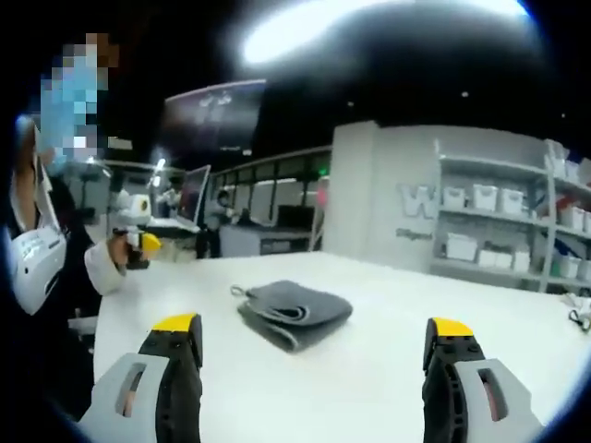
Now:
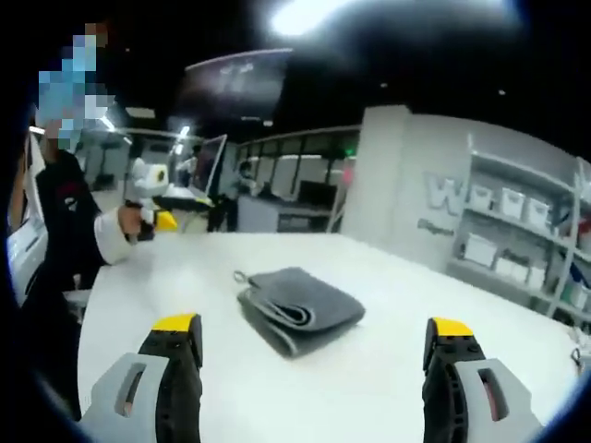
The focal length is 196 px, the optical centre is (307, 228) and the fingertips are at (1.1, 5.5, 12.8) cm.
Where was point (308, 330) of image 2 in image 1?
[305, 325]
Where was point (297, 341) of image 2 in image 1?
[297, 335]
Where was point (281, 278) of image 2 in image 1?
[273, 289]
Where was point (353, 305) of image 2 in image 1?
[341, 304]
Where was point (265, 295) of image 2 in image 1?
[262, 303]
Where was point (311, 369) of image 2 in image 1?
[310, 363]
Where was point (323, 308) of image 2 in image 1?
[316, 307]
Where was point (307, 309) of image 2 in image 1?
[302, 307]
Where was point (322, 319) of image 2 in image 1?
[316, 315]
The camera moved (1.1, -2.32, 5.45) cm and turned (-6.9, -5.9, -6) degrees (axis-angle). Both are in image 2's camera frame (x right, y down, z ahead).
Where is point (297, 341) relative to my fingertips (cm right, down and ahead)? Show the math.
Match in image 1: (297, 335)
Lens distortion: noticeable, but triangulation still works here
Without the rotation = (297, 335) rotated by (6.9, 5.9, 6) degrees = (308, 305)
Shift in y = 305 − 341 = -36 px
Pixels from centre = 305 − 228 = 77 px
Depth = (focal length × move down − pixels from centre × move ahead) / shift = (196 × (-2.32) − 77 × 5.45) / (-36) = (-454.72 − 419.65) / (-36) = -874.37 / (-36) = 24.3 cm
Right of the camera ≈ -1.4 cm
Down from the camera ≈ 15.9 cm
From the fingertips = (right, down, depth) − fingertips = (-1.4, 15.9, 24.3) − (1.1, 5.5, 12.8) = (-2.5, 10.4, 11.5) cm
Between the fingers? no
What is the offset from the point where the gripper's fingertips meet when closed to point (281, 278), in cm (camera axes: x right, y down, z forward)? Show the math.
Match in image 1: (273, 289)
Lens distortion: too large to triangulate
Estimated depth ≈ 38.6 cm
Right of the camera ≈ -5.3 cm
Down from the camera ≈ 10.0 cm
From the fingertips = (right, down, depth) − fingertips = (-5.3, 10.0, 38.6) − (1.1, 5.5, 12.8) = (-6.4, 4.5, 25.8) cm
Between the fingers? no
